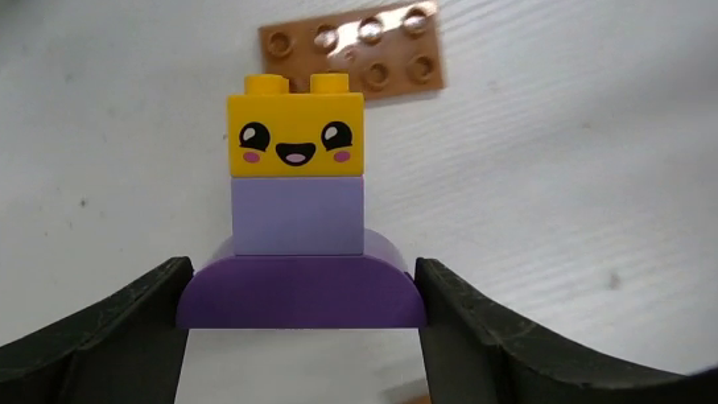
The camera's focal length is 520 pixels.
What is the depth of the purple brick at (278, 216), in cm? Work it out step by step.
True size ≈ 3.1 cm
Edge pixels: (232, 216), (363, 216)
Size in the image = 363 - 232 = 131 px
Depth = focal length × true size / size in the image = 520 × 3.1 / 131 = 12.3 cm
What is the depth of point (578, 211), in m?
0.194
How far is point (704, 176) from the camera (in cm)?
19.1
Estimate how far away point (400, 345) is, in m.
0.202
